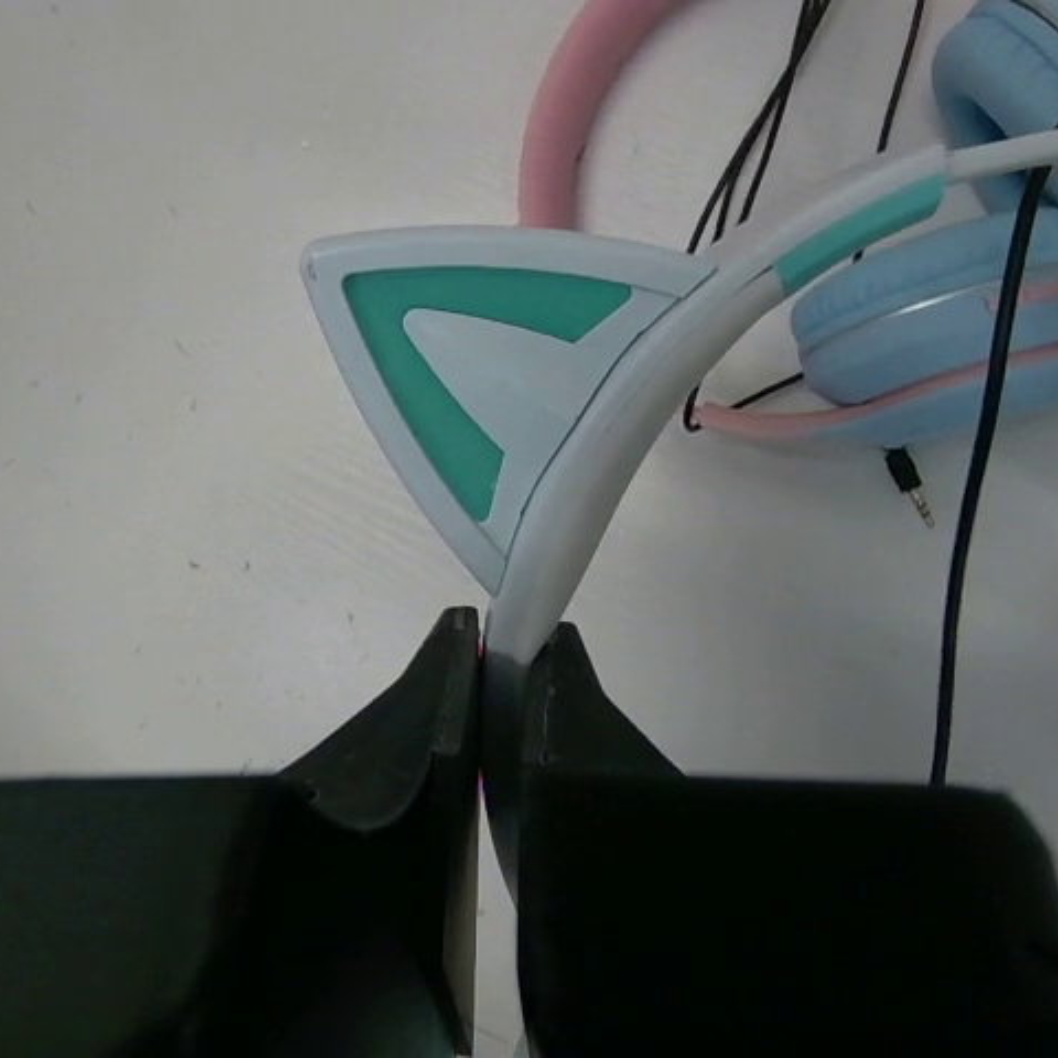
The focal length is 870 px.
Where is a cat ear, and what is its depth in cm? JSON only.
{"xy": [477, 340], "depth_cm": 11.9}
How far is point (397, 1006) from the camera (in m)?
0.065
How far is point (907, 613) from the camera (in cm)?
31.4
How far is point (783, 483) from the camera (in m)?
0.318
